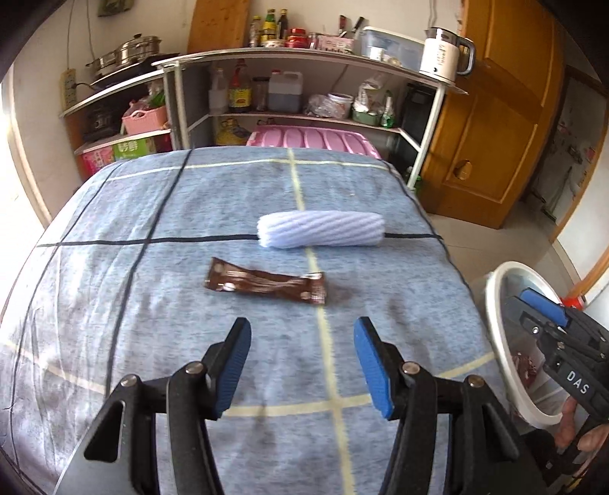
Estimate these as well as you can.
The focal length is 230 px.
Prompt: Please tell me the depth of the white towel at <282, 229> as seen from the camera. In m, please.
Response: 0.195

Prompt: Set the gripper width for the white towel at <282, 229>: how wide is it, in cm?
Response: 3.0

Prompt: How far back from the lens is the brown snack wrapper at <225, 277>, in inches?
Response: 6.9

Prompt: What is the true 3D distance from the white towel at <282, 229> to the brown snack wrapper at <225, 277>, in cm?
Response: 6.2

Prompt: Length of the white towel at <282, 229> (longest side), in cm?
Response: 11.3

